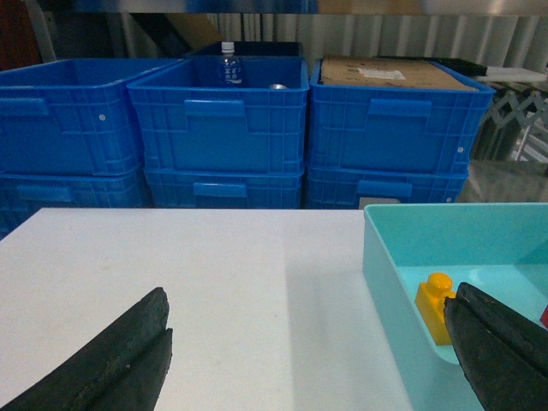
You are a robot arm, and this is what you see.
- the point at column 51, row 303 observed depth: 44.0 cm
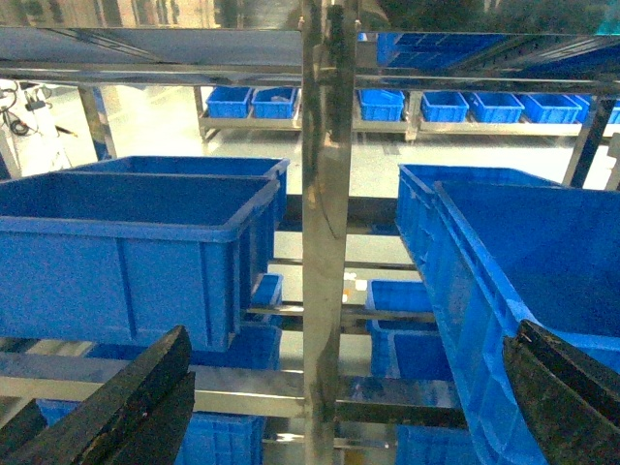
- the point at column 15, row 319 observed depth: 50.2 cm
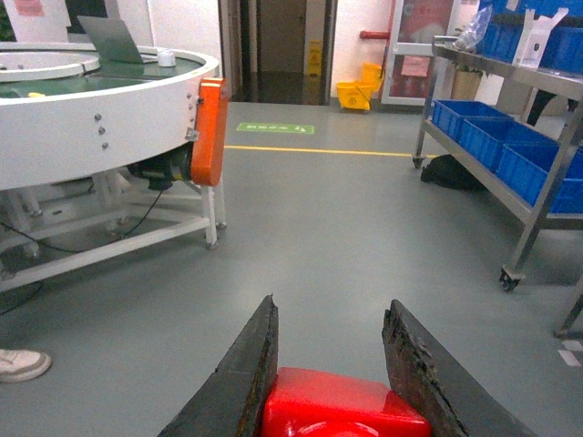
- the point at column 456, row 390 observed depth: 6.8 cm
